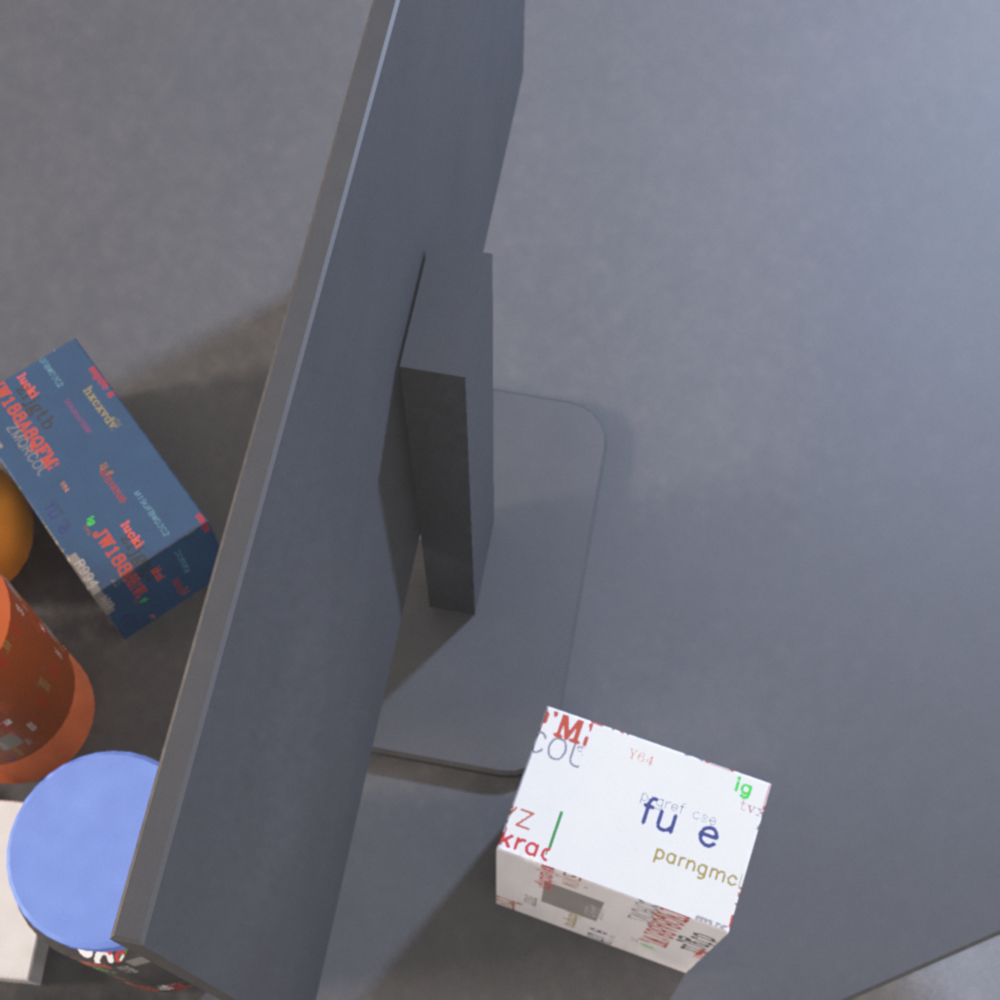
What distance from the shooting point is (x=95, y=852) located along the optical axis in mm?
619

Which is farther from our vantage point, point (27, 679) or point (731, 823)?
point (27, 679)

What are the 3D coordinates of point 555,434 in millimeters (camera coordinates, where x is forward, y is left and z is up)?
(849, -31, 37)

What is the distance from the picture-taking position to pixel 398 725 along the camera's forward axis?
0.782 metres

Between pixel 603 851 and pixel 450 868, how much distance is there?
16.4 cm

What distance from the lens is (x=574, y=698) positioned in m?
0.798

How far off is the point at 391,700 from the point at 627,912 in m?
0.195

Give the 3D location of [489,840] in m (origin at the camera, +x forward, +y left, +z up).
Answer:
(0.768, 0.005, -0.175)

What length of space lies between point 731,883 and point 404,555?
0.202 metres

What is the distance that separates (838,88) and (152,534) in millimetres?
523

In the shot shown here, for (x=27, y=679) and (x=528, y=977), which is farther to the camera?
(x=528, y=977)

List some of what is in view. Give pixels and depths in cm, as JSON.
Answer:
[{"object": "monitor", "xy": [352, 521], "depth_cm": 52.3}]

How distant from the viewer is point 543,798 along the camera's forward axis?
0.627m

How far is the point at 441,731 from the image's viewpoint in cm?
78.0

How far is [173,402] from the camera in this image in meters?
0.868

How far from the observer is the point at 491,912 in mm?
754

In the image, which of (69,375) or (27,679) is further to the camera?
(69,375)

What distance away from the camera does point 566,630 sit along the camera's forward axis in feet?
2.633
